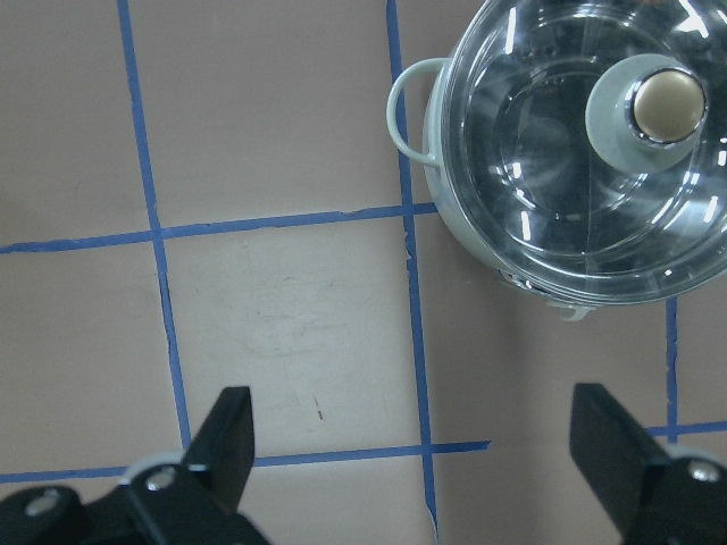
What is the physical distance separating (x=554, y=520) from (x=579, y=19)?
438 mm

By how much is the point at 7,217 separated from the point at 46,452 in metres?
0.231

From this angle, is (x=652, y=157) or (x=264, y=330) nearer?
(x=652, y=157)

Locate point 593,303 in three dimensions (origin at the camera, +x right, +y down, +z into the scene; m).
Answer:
(0.156, 0.022, 0.365)

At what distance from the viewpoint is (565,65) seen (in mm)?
368

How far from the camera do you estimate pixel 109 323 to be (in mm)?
499

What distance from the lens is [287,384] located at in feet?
1.643

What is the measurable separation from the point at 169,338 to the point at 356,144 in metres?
0.253

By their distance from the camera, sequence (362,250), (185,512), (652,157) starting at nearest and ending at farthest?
1. (185,512)
2. (652,157)
3. (362,250)

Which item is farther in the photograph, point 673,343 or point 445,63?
point 673,343

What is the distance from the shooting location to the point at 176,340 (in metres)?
0.498

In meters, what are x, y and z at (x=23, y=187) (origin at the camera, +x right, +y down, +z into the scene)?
(-0.322, -0.078, 0.489)

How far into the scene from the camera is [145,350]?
500 millimetres

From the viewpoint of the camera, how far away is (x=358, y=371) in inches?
19.62

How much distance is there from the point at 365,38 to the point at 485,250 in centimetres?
23.3

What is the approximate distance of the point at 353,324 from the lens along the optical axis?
19.48 inches

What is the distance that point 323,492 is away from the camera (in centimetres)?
50.8

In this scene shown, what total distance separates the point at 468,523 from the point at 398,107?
1.313 ft

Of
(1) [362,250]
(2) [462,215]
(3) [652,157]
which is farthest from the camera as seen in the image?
(1) [362,250]

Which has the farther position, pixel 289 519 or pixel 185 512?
pixel 289 519

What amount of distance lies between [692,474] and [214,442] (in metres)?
0.095

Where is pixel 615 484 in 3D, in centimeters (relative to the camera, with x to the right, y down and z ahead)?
(5.5, 4.7, 11.6)

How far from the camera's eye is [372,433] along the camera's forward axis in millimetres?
503
